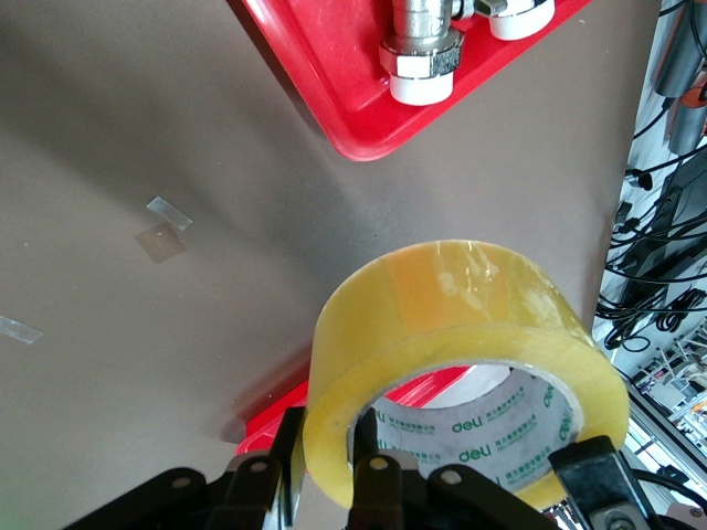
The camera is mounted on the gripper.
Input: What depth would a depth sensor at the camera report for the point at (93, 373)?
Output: 0.347 m
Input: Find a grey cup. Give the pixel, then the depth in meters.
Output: I can't spot any grey cup.
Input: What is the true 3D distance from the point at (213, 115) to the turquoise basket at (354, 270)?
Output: I can't spot any turquoise basket.
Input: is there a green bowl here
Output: No
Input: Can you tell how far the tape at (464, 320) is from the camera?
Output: 0.117 m
